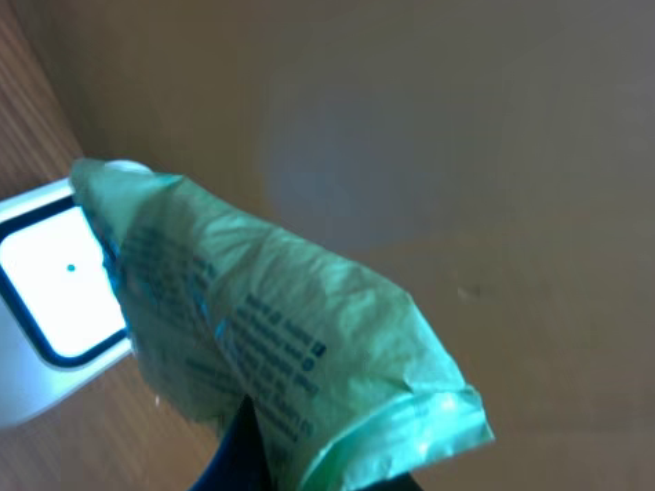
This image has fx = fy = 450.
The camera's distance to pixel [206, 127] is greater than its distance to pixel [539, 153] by 2.6 inches.
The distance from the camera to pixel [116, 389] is 11.1 inches.
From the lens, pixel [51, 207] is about 7.8 inches away.
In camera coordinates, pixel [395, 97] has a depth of 9.3 inches.
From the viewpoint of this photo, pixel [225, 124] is 11.0 inches away.
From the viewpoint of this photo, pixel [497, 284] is 9.9 inches away.
